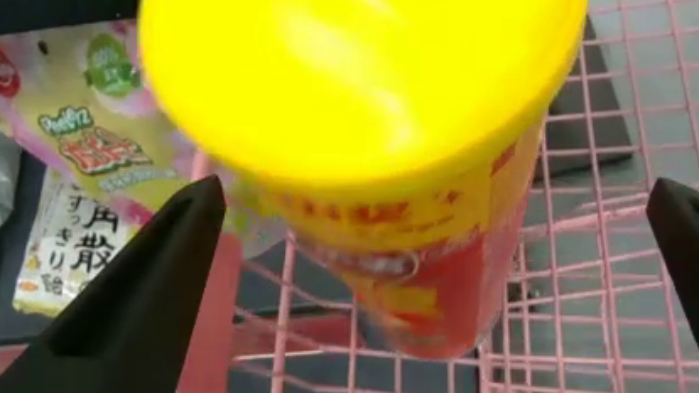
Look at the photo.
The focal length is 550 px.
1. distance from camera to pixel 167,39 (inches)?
~3.4 inches
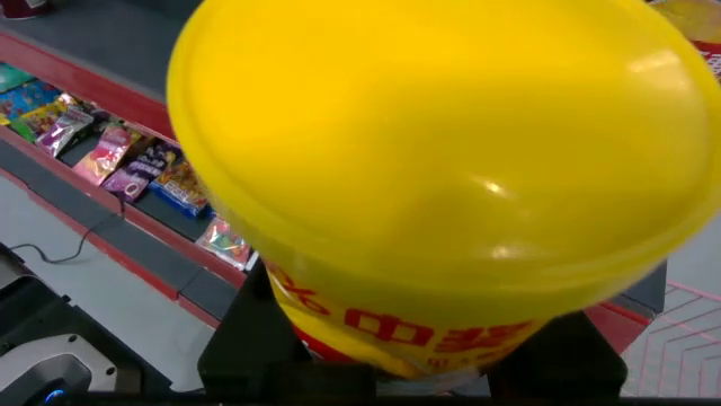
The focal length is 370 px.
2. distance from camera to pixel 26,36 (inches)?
~19.5 inches
